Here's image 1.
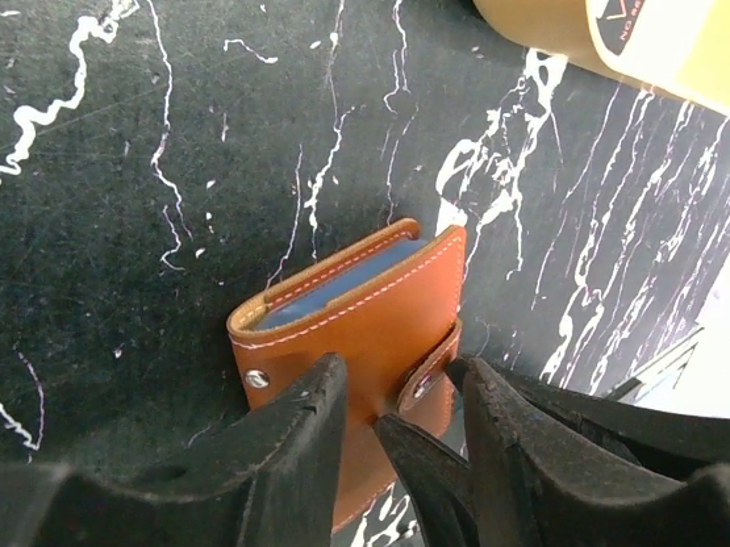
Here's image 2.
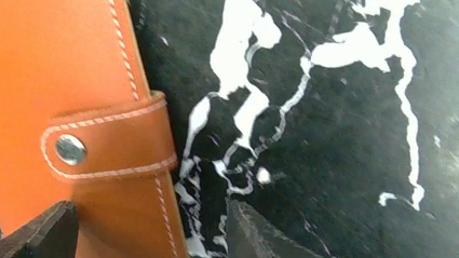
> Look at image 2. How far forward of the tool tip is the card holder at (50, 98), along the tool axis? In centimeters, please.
Approximately 2.2cm.
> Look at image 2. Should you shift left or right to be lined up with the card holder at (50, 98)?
Looks like left.
